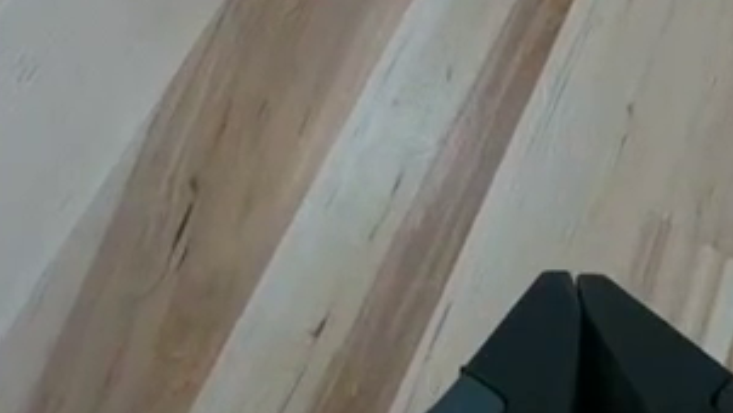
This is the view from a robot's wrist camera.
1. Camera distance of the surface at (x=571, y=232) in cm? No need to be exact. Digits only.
22
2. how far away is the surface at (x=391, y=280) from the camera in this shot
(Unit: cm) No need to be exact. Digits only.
21
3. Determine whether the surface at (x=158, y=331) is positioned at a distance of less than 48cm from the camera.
yes
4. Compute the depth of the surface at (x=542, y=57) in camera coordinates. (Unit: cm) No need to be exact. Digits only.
23
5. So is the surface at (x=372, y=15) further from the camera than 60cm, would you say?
no
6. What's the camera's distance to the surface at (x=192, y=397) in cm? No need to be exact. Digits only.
20
